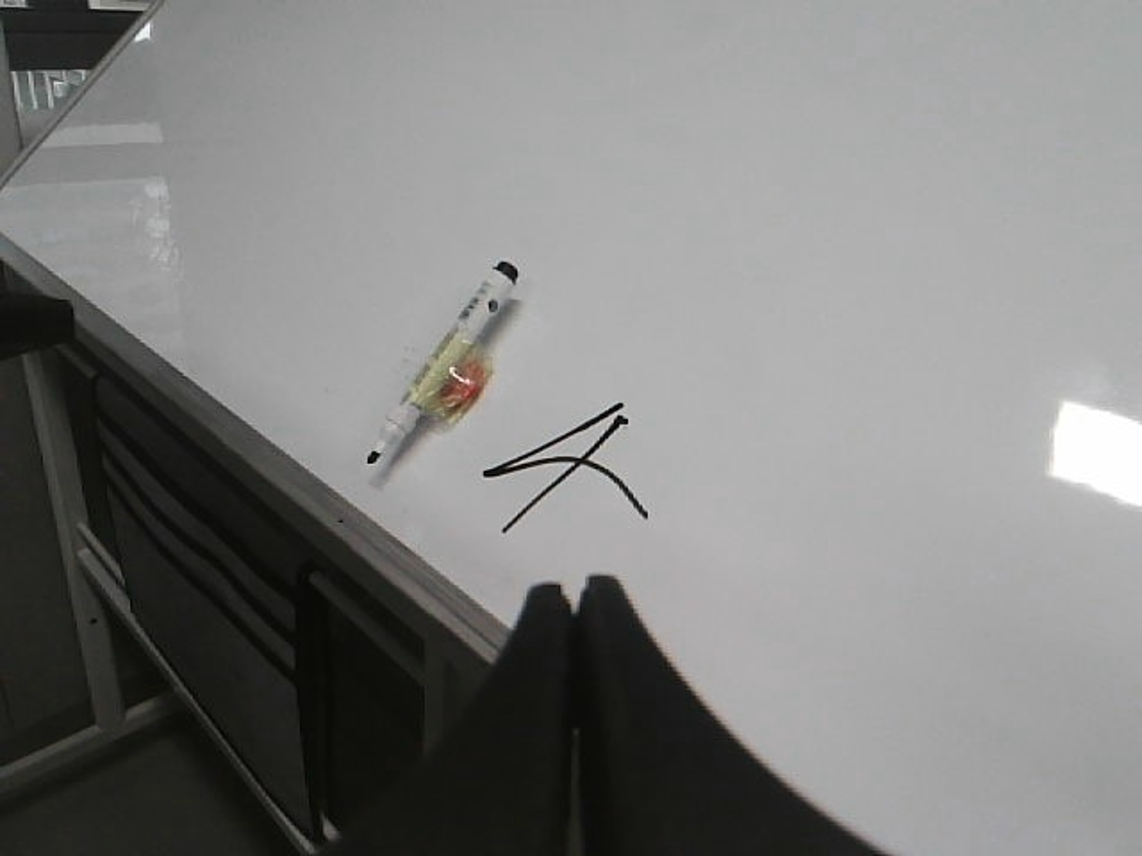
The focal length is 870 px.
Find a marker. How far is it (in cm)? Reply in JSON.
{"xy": [422, 396], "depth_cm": 46.4}
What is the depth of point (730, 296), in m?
0.43
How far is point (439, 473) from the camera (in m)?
0.46
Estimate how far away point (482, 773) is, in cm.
7.2
